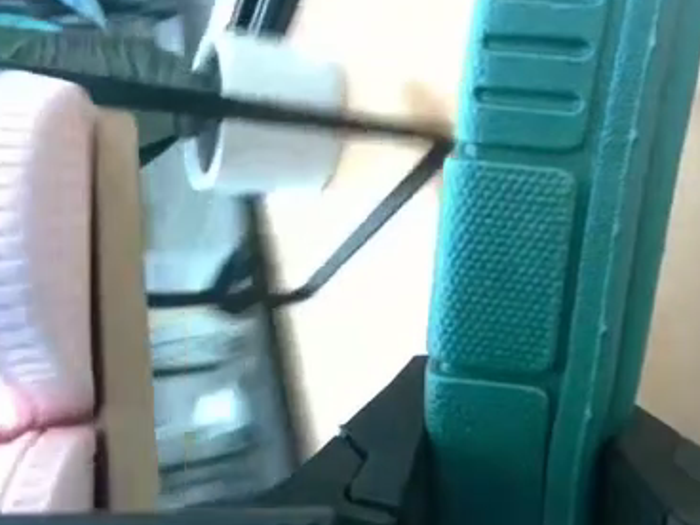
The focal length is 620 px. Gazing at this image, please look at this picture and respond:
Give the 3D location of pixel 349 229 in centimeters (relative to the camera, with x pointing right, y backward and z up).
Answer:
(0.1, -38.8, 2.0)

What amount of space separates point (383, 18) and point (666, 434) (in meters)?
0.318

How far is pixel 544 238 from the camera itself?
6.9 centimetres

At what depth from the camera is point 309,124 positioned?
25.3cm

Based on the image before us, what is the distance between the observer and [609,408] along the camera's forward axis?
0.231 feet

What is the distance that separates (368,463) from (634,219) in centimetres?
4.1

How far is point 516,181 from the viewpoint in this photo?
0.069 metres

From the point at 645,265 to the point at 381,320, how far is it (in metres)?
0.279

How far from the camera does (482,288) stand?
0.234 ft

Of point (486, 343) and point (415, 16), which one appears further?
point (415, 16)

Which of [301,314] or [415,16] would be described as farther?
[301,314]

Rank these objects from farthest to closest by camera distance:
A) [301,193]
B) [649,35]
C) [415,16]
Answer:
[301,193], [415,16], [649,35]

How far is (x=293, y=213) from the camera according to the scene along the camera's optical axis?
473 millimetres

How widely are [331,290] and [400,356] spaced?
3.82 inches

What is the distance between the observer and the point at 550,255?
68mm

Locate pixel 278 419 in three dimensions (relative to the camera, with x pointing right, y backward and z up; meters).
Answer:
(-0.053, -0.482, -0.121)

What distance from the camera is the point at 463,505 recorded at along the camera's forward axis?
7.5cm

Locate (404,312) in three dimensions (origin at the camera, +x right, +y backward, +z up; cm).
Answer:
(2.9, -32.5, -2.7)

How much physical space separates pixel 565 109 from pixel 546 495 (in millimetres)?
46

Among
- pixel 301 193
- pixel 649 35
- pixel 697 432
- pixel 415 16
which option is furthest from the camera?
pixel 301 193

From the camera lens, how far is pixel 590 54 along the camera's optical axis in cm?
6.6

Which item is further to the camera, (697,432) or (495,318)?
(697,432)
